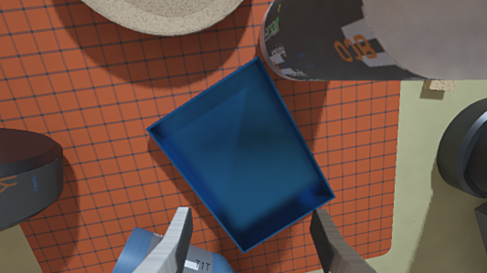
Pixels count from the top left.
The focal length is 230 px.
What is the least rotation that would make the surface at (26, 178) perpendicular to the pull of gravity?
Approximately 69 deg.
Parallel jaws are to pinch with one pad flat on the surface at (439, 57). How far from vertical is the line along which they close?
Approximately 90 deg.
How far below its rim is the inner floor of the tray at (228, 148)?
Approximately 1.5 cm.
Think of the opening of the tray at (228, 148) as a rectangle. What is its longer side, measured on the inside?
Approximately 12.4 cm.
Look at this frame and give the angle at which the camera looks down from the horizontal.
Approximately 74 deg.
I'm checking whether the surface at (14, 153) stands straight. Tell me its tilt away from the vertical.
Approximately 0 deg.
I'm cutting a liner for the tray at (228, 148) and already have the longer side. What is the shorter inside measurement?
Approximately 8.7 cm.
